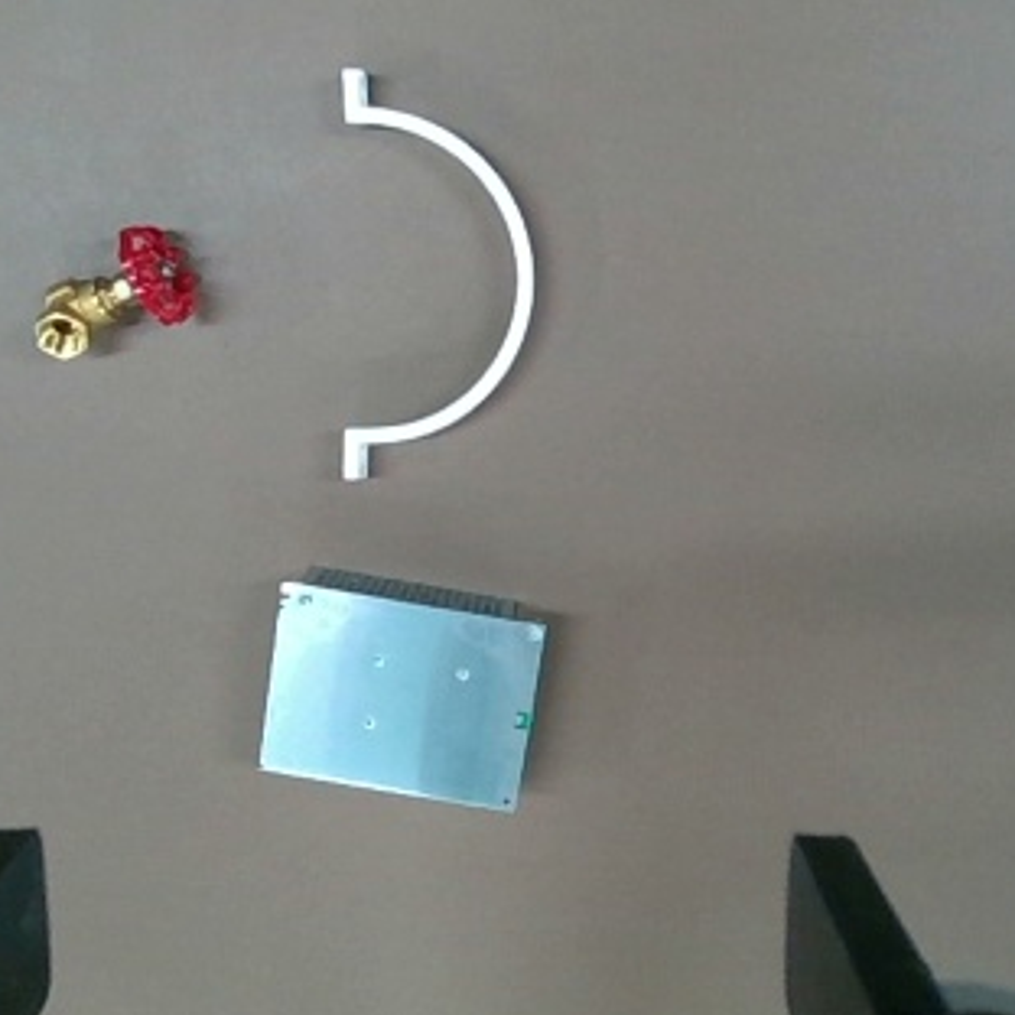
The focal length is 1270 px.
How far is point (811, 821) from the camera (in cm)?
65.8
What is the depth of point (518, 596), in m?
0.65
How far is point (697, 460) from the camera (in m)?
0.64
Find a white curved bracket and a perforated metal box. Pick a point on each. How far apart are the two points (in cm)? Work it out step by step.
White curved bracket: at (359, 112), depth: about 60.4 cm
Perforated metal box: at (401, 681), depth: about 62.0 cm
Offset across the image: about 27.6 cm
Depth offset = 62.0 - 60.4 = 1.6 cm
Distance = sqrt(offset across the image^2 + depth offset^2) = sqrt(27.6^2 + 1.6^2) = 27.6 cm
